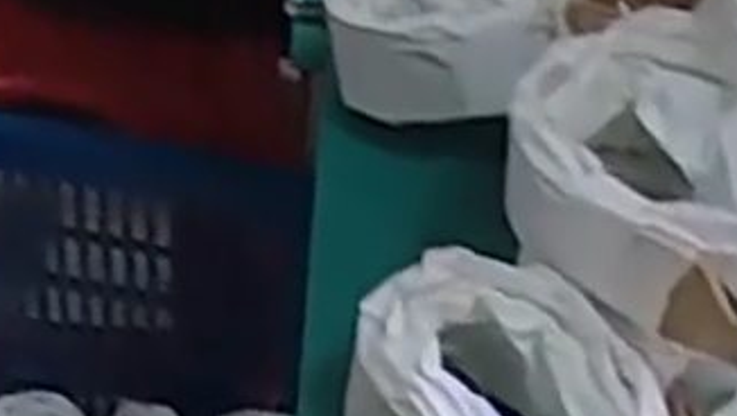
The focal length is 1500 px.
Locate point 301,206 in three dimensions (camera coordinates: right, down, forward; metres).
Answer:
(-0.049, -0.001, 1.094)

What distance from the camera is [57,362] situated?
1290 millimetres

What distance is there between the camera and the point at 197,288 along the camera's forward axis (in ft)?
3.871

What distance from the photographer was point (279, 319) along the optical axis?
3.855ft

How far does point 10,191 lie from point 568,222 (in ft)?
2.412

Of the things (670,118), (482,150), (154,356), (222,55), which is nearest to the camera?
(670,118)

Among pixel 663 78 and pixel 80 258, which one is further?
pixel 80 258

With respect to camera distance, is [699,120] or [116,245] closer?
[699,120]

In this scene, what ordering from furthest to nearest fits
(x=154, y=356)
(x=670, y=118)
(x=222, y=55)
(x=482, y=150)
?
(x=154, y=356)
(x=222, y=55)
(x=482, y=150)
(x=670, y=118)

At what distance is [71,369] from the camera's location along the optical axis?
1.291 meters

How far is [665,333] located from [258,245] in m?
0.670

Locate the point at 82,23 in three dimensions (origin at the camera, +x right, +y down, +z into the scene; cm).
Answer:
(-22.0, -14.2, 114.3)

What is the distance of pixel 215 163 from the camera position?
1.116 metres

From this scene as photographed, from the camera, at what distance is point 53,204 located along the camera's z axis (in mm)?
1143

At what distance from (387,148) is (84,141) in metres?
0.545

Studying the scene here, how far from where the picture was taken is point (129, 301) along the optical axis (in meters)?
1.219

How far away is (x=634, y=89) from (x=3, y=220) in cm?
74.7

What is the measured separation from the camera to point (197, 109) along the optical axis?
1119 mm

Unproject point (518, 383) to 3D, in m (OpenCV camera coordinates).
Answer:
(0.050, 0.059, 0.507)

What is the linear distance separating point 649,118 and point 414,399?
0.130m

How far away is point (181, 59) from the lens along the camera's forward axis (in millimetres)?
1109

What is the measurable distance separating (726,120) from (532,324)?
0.097m

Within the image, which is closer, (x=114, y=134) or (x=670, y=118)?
(x=670, y=118)
